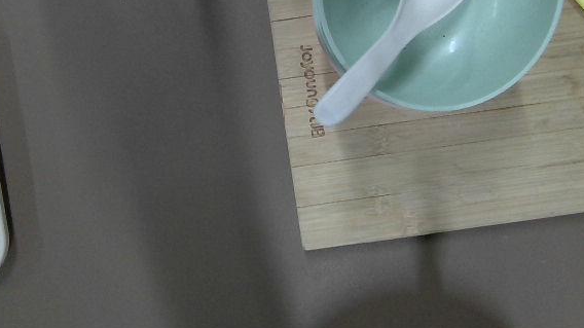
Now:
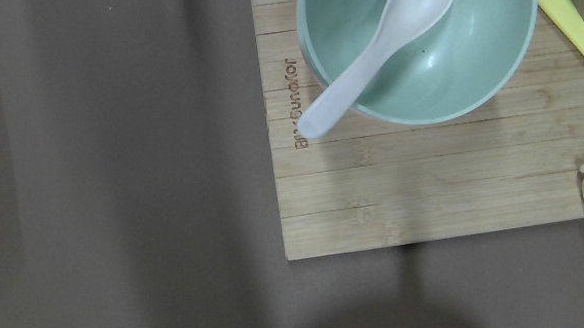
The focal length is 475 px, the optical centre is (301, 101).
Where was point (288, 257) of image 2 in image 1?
[305, 247]
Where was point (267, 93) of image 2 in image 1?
[283, 80]
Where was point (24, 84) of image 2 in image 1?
[39, 74]
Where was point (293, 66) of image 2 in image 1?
[309, 53]
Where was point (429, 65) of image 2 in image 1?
[450, 50]
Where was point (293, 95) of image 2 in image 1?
[309, 82]
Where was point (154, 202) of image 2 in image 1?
[170, 191]
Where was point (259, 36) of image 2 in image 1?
[274, 22]
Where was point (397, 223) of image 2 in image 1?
[416, 213]
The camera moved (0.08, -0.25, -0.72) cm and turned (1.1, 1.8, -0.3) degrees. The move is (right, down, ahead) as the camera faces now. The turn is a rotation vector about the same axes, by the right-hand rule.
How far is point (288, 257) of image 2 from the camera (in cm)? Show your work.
Same point in image 1: (305, 247)
Lens distortion: small
Corrected for the turn = (305, 247) rotated by (-1.1, -1.8, 0.3) degrees = (289, 257)
Parallax in x = 289 - 288 = 1 px, too small to triangulate
Depth ≈ 36.7 cm
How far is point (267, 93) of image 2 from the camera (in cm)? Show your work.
Same point in image 1: (283, 80)
Lens distortion: small
Corrected for the turn = (283, 80) rotated by (-1.1, -1.8, 0.3) degrees = (268, 89)
Parallax in y = 89 - 93 = -4 px, too small to triangulate
Depth ≈ 37.0 cm
